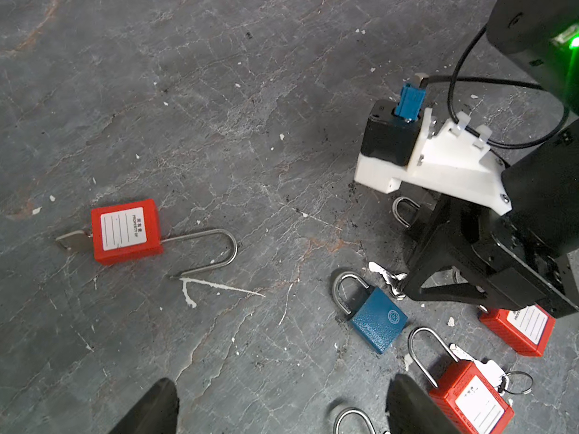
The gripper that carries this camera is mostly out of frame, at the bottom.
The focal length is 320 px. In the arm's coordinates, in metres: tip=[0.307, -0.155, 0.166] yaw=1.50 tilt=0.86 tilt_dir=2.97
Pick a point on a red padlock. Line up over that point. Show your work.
Red padlock: at (125, 231)
Where the gripper would land: (253, 375)
Offset right in the picture ≈ -0.100 m
Offset up in the picture ≈ 0.094 m
Picture right, in the arm's axes = (cos(yaw), sin(yaw)) = (cos(1.50), sin(1.50)) = (0.071, 0.997)
Picture up, in the arm's axes = (-sin(yaw), cos(yaw)) = (-0.997, 0.071)
Move = offset right × picture right + offset up × picture up = -0.100 × (0.071, 0.997) + 0.094 × (-0.997, 0.071) = (-0.101, -0.093) m
Target = tip + move = (0.307, -0.155) + (-0.101, -0.093) = (0.206, -0.248) m
Length of the move = √((-0.101)² + (-0.093)²) = 0.137 m
Lined up to begin with (within 0.02 m)? 0.137 ≥ 0.02, so no
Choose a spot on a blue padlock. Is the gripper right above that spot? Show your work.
Blue padlock: at (376, 317)
Where the gripper would land: (253, 375)
Offset right in the picture ≈ 0.095 m
Offset up in the picture ≈ 0.039 m
Picture right, in the arm's axes = (cos(yaw), sin(yaw)) = (cos(1.50), sin(1.50)) = (0.071, 0.997)
Picture up, in the arm's axes = (-sin(yaw), cos(yaw)) = (-0.997, 0.071)
Move = offset right × picture right + offset up × picture up = 0.095 × (0.071, 0.997) + 0.039 × (-0.997, 0.071) = (-0.032, 0.097) m
Target = tip + move = (0.307, -0.155) + (-0.032, 0.097) = (0.275, -0.058) m
Length of the move = √((-0.032)² + 0.097²) = 0.102 m
Lined up (within 0.02 m)? 0.102 ≥ 0.02, so no
